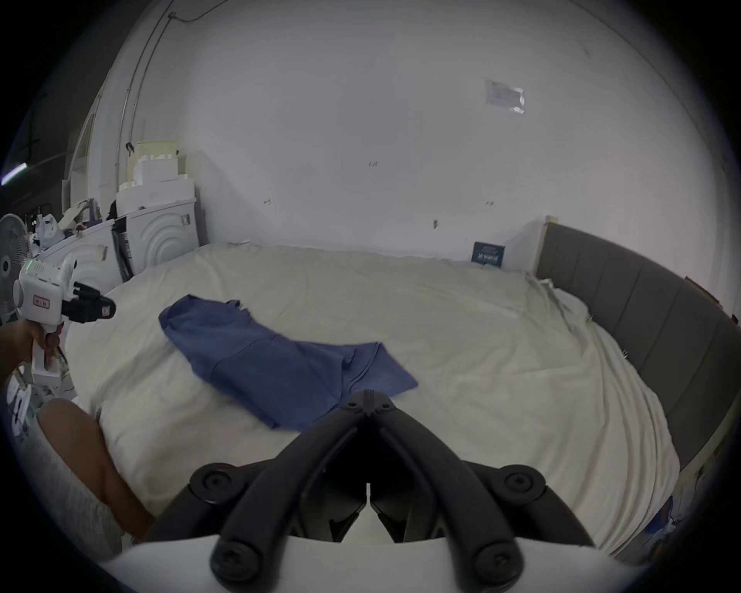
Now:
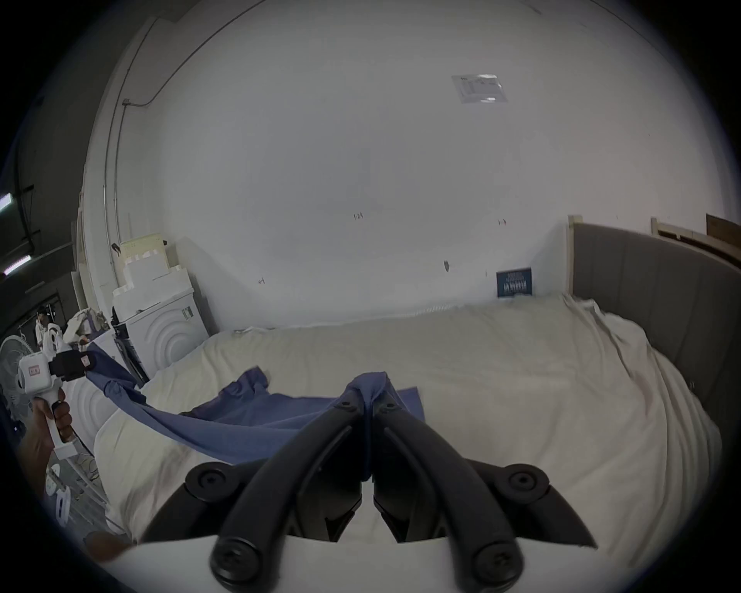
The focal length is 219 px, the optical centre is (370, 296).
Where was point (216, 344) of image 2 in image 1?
[210, 250]
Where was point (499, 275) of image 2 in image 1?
[477, 244]
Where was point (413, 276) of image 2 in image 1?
[406, 224]
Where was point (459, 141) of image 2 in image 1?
[474, 129]
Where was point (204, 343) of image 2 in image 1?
[196, 250]
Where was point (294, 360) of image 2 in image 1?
[292, 264]
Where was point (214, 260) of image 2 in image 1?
[225, 174]
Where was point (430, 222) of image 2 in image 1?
[431, 185]
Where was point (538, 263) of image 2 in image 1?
[512, 245]
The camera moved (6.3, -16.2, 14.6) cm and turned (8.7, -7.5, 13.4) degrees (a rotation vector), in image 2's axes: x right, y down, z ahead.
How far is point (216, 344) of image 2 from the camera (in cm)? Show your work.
In image 1: (210, 250)
Lens distortion: too large to triangulate
Estimated depth ~ 98.2 cm
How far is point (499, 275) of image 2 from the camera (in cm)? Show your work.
In image 1: (477, 244)
Lens distortion: too large to triangulate
Estimated depth ~ 85.0 cm
